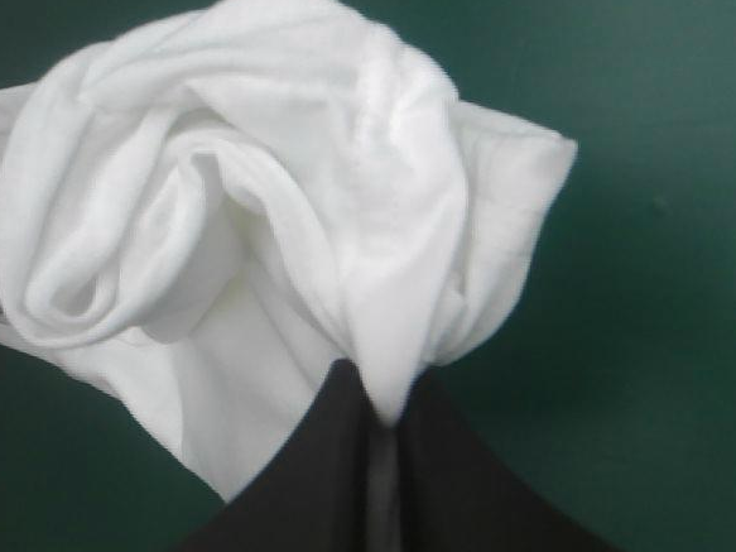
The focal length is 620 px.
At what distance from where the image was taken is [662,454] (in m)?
0.200

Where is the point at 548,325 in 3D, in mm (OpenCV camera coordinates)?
(60, 16, 210)

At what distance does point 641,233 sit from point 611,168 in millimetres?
22

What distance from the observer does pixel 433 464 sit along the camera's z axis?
8.3 centimetres

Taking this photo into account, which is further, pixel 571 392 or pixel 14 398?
pixel 14 398

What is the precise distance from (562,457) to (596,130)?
10.9cm

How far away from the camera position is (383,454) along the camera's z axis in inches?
4.32

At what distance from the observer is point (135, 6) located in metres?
0.273

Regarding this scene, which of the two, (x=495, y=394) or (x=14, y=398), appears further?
(x=14, y=398)

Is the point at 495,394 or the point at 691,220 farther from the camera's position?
the point at 495,394

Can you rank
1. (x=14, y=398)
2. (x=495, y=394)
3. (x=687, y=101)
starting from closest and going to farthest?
1. (x=687, y=101)
2. (x=495, y=394)
3. (x=14, y=398)

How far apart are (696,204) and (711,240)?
1.2 cm

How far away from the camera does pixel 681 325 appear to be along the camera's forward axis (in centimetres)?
19.3

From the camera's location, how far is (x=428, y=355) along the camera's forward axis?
0.105 meters

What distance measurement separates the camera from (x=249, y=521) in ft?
0.232

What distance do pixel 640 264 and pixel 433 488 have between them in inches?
5.65

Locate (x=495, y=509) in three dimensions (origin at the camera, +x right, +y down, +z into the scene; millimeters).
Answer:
(14, 26, 72)

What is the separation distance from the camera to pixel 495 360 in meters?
0.220

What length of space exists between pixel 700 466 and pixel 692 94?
113 millimetres

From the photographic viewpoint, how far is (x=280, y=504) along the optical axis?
0.243 feet

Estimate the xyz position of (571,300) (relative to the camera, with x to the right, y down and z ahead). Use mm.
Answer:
(67, 8, 206)

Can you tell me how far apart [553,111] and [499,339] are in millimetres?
79

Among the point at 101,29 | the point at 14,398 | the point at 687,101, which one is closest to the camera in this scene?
the point at 687,101
